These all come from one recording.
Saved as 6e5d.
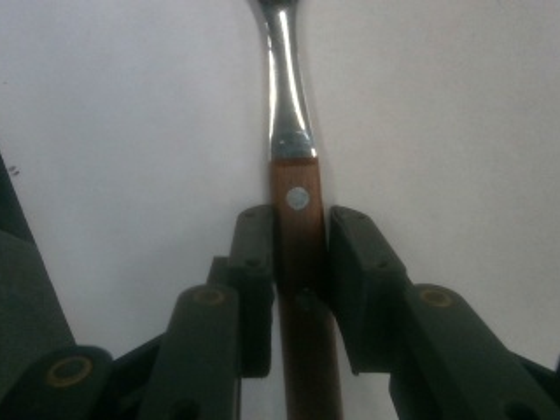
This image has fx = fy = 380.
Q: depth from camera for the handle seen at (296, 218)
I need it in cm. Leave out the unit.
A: 8.6
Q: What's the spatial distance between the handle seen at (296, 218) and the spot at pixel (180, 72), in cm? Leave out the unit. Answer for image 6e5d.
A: 5.4
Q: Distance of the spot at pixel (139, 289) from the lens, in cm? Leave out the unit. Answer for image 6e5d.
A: 11.0
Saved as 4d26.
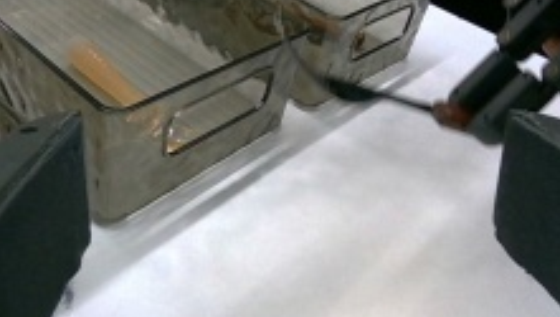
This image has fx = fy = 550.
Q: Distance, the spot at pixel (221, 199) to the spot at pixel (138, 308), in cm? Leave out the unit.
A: 8.2
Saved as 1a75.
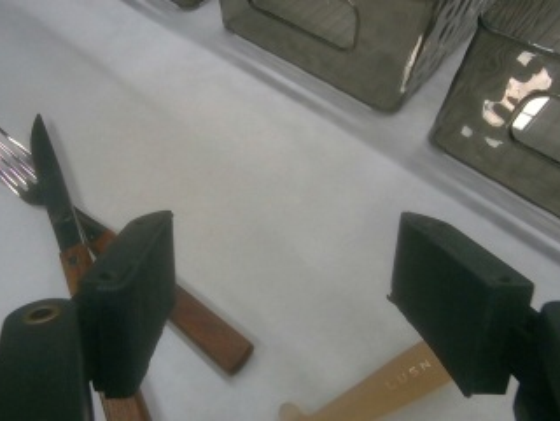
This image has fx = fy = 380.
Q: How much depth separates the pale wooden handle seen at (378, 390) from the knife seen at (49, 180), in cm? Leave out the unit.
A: 5.5
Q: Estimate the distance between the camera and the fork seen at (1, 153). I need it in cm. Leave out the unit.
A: 21.6
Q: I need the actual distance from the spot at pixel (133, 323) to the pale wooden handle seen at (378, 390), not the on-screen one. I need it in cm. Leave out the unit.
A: 12.2
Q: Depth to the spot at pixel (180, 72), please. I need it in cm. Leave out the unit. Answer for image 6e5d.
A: 10.5
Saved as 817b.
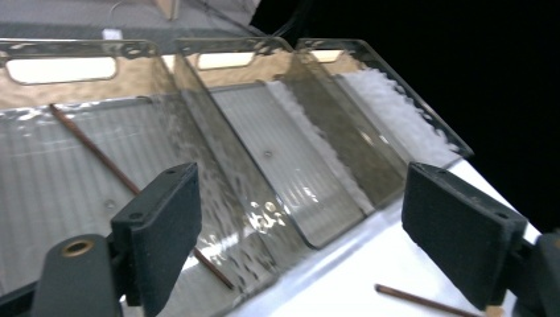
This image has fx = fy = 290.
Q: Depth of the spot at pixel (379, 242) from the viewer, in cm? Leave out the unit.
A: 34.4
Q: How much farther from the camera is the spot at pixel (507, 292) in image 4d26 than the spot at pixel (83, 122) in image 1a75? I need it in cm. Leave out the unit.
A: 6.8
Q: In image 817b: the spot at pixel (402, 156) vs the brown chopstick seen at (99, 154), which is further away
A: spot at pixel (402, 156)
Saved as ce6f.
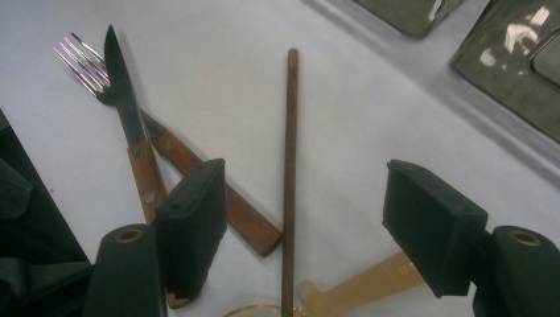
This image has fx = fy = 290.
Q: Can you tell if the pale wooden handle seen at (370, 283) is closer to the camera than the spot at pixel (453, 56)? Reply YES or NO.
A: YES
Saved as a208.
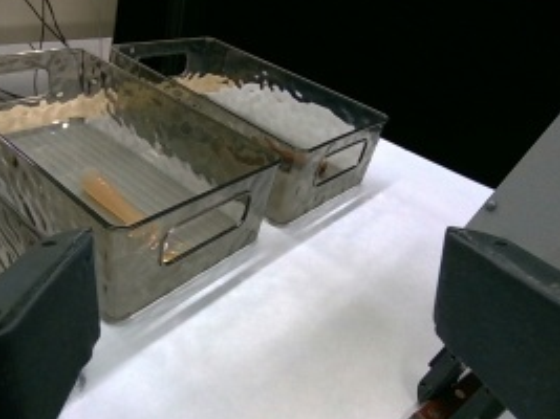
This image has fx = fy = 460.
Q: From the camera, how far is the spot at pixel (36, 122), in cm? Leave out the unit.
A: 43.4
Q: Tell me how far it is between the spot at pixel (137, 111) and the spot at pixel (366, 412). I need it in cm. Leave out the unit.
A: 32.0
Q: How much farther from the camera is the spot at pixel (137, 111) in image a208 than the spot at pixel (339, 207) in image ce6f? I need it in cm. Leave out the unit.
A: 25.8
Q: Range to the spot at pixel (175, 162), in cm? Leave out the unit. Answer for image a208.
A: 41.0
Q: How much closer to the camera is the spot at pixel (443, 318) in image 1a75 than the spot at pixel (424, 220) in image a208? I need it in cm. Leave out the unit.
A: 38.5
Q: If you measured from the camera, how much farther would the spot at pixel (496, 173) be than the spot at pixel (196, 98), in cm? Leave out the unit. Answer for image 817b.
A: 70.9
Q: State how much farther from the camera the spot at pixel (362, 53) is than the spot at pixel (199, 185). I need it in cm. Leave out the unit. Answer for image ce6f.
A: 11.9
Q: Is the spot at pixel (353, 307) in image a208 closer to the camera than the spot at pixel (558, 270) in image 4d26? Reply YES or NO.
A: NO
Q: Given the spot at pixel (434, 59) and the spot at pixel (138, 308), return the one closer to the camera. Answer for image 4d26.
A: spot at pixel (138, 308)
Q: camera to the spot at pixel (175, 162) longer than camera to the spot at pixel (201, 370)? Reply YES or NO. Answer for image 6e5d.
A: YES
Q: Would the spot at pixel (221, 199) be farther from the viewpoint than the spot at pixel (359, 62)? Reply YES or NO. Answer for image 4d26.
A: NO
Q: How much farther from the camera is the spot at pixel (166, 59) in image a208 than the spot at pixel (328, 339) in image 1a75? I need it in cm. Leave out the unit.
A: 35.5
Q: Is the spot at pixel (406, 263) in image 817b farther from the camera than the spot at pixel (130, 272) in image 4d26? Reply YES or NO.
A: YES
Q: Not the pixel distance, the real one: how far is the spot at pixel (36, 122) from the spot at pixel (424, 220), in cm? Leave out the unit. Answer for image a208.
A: 39.9
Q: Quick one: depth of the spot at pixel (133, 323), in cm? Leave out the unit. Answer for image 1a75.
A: 6.8
